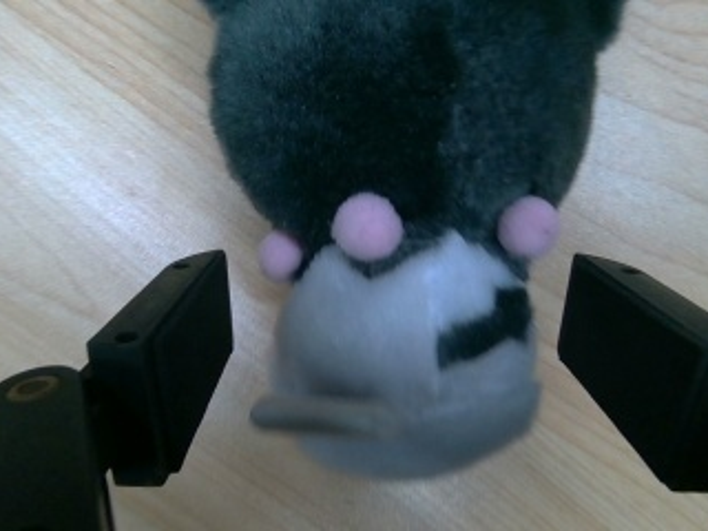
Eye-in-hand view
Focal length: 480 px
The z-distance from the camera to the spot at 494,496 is 13.8 centimetres.
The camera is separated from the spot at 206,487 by 13.5 centimetres.
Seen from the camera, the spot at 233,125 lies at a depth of 8.3 centimetres.
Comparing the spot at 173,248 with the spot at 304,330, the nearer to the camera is the spot at 304,330.
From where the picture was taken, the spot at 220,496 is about 13.5 centimetres away.
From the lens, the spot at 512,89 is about 7.3 centimetres away.
